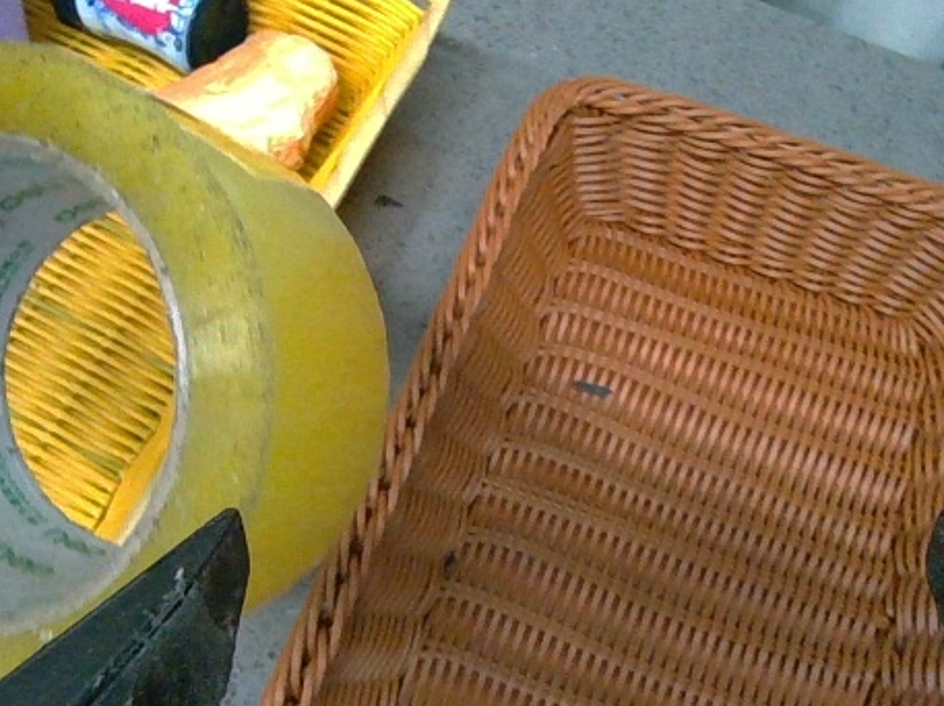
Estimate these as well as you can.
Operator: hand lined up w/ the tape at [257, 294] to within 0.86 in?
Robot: No
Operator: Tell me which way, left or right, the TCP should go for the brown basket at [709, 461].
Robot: Right
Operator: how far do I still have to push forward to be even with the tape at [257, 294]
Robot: 3.3 cm
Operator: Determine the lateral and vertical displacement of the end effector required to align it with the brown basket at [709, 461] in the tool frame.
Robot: 7.6 cm to the right and 14.1 cm down
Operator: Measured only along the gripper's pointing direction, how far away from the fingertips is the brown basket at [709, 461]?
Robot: 19.5 cm
